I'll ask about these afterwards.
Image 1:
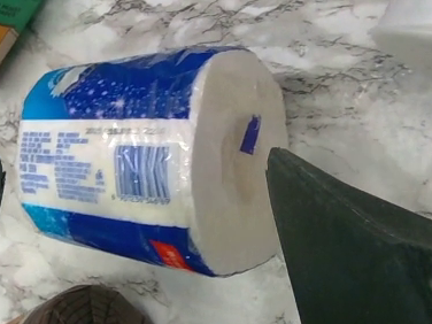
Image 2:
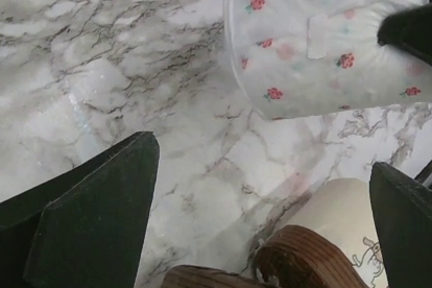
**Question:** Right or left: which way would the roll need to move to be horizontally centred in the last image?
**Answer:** left

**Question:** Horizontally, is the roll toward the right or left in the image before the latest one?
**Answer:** left

